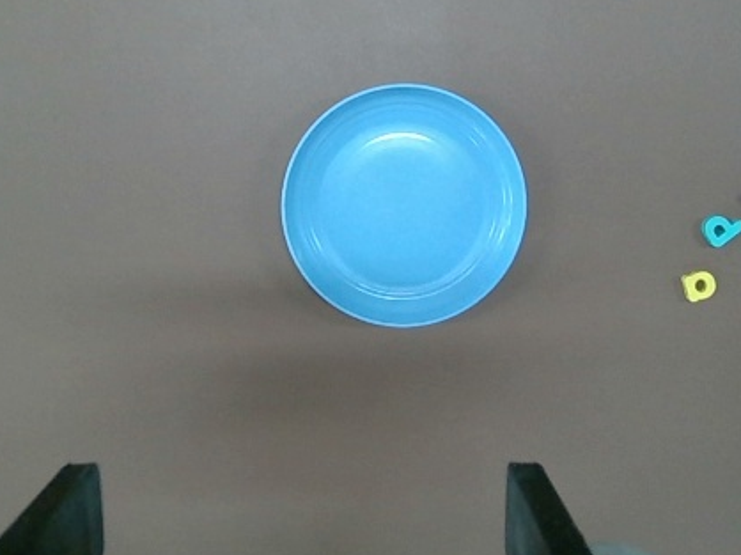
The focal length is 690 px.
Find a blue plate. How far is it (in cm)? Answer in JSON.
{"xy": [406, 204], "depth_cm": 57.1}
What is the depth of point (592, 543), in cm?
61.7
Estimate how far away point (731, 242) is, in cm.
58.4
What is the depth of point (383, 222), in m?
0.572
